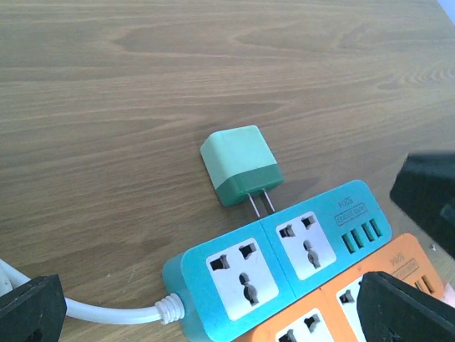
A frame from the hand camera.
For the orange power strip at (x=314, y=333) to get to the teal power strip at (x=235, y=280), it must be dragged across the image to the left.
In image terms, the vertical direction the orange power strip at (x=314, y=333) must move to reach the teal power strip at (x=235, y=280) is up.
